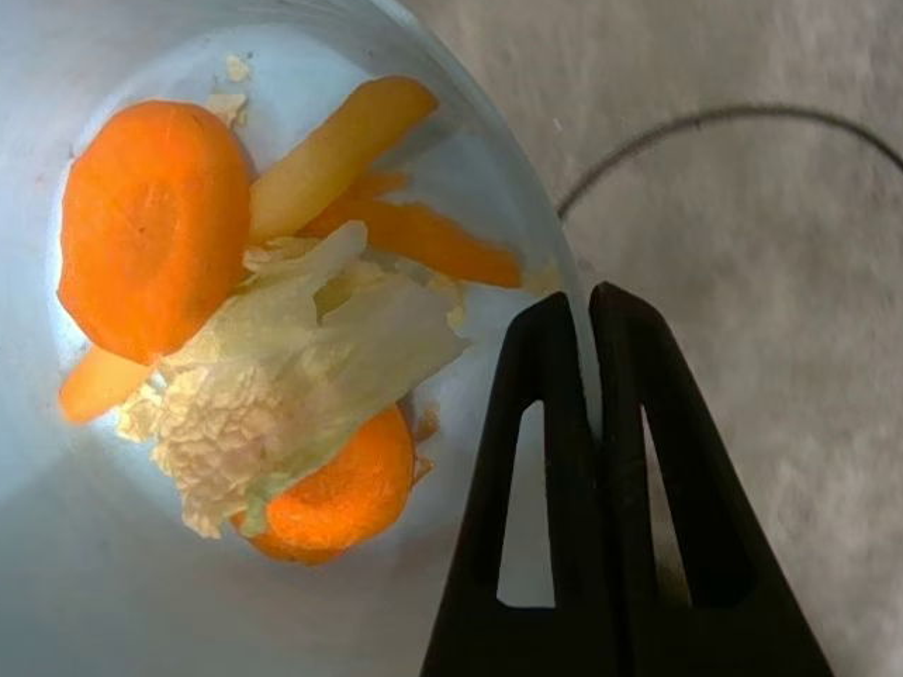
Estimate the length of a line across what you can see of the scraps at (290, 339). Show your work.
Physical span ~ 6.6 cm
Opposite edges: (290, 149), (290, 560)
Span in pixels = 560 - 149 = 411 px
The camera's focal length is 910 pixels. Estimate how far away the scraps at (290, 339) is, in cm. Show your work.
Distance = focal length * physical span / span in pixels = 910 * 6.6 / 411 = 14.6 cm
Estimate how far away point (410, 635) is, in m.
0.146
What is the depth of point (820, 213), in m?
0.678
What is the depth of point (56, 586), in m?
0.147
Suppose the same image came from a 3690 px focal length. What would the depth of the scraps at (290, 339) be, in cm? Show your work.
Distance = focal length * physical span / span in pixels = 3690 * 6.6 / 411 = 59.3 cm
